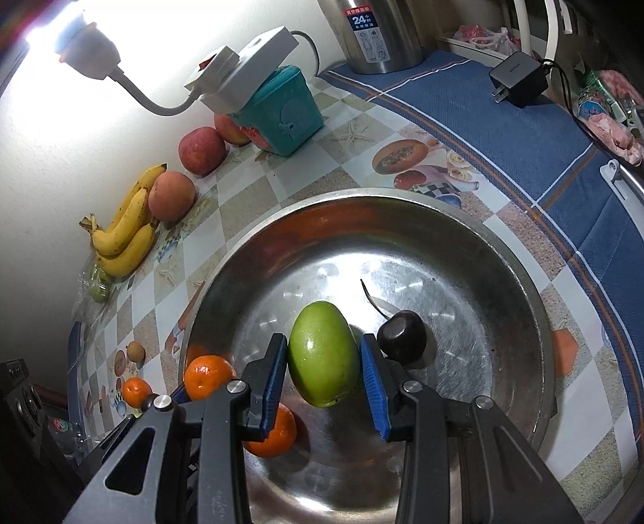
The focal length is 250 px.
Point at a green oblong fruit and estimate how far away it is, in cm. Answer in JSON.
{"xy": [323, 353], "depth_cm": 10.6}
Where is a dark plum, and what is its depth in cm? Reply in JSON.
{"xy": [403, 337], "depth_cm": 11.9}
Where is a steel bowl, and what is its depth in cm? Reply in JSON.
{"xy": [469, 296], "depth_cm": 12.3}
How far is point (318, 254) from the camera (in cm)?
17.7
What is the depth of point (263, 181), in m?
0.248
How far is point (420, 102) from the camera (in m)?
0.206
